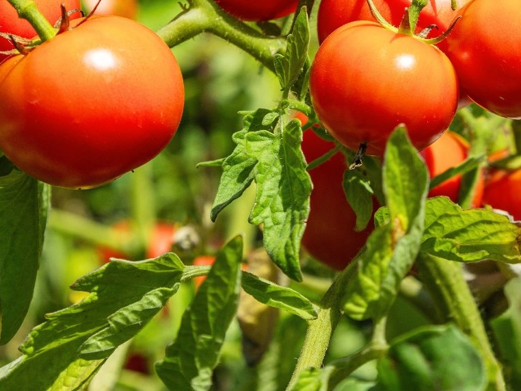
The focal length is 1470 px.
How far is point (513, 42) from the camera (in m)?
0.525
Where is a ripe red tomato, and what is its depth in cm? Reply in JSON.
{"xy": [87, 102], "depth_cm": 51.5}
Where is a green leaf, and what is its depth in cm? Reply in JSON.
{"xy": [394, 233], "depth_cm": 48.1}
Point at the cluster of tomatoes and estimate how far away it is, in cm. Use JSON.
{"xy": [355, 68], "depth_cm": 51.4}
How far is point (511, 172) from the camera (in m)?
0.660
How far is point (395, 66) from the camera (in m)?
0.513
